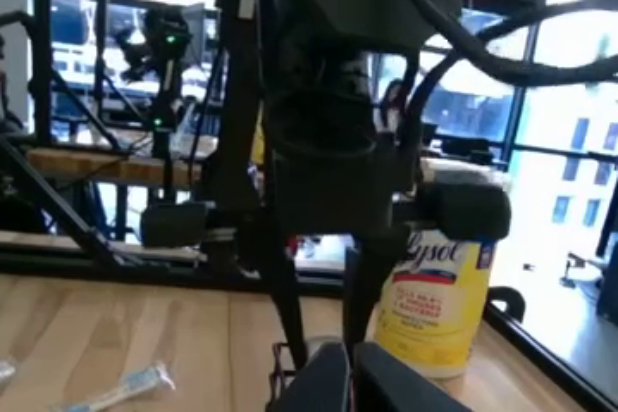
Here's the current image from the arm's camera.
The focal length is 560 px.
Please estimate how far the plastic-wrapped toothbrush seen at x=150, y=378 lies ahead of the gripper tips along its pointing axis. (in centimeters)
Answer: 33.0 cm
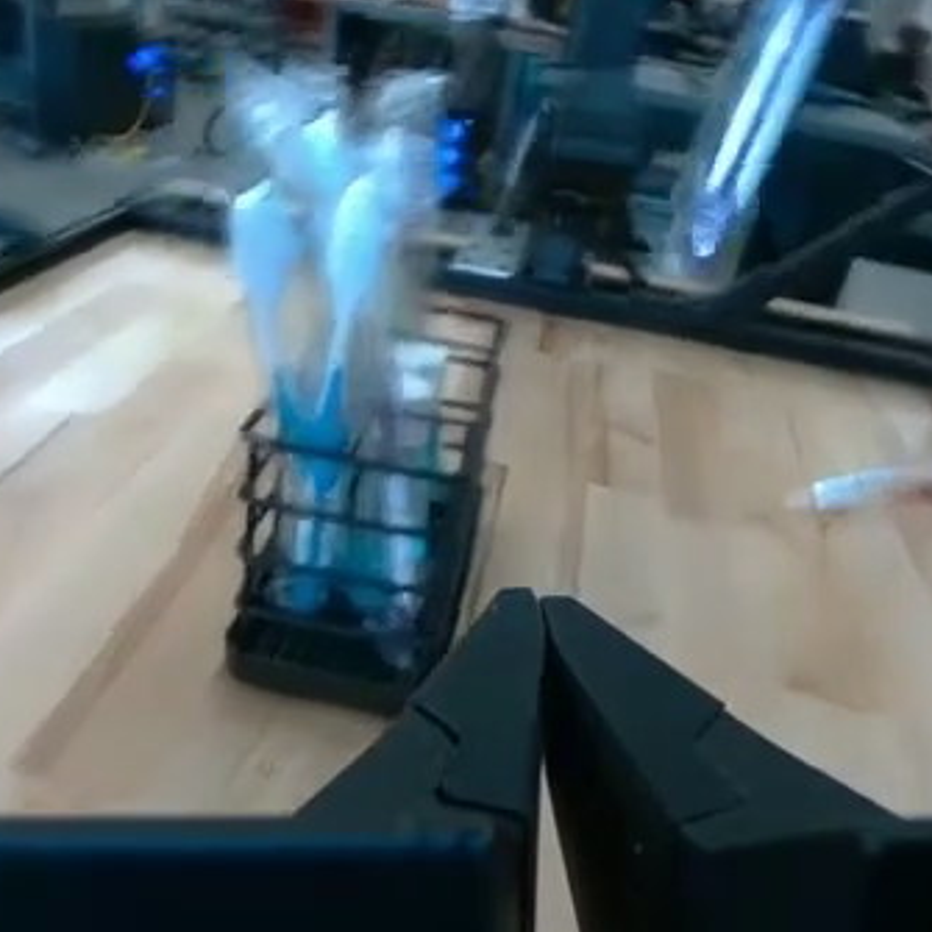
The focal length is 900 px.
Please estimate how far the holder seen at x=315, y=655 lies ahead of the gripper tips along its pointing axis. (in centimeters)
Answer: 18.3 cm
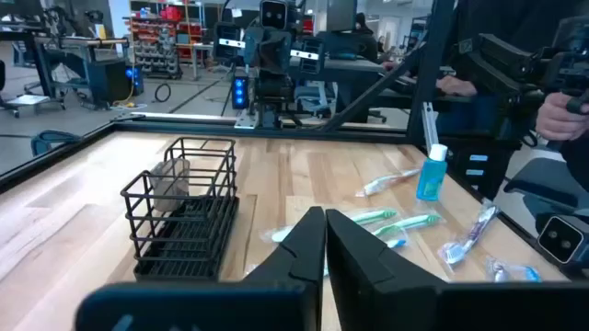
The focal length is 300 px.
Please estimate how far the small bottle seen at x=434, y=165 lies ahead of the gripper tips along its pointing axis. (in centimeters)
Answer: 37.0 cm
